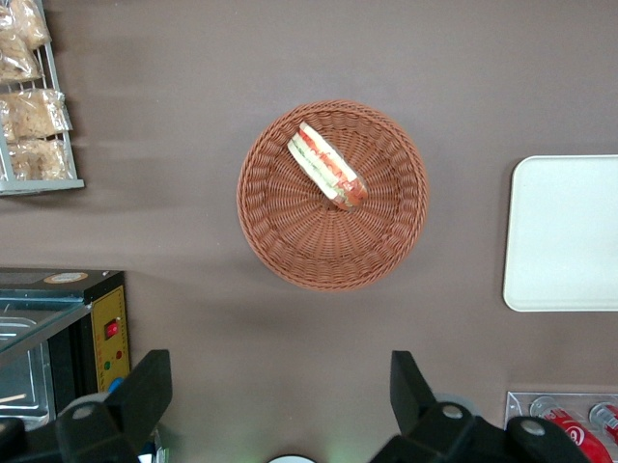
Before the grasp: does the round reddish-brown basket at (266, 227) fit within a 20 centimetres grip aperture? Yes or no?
no
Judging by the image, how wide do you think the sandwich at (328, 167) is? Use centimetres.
5.2 centimetres
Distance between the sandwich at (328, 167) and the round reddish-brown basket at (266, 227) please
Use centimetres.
16.3 centimetres
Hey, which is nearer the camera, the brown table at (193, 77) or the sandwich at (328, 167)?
the sandwich
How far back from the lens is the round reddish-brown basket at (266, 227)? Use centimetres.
61.6 centimetres
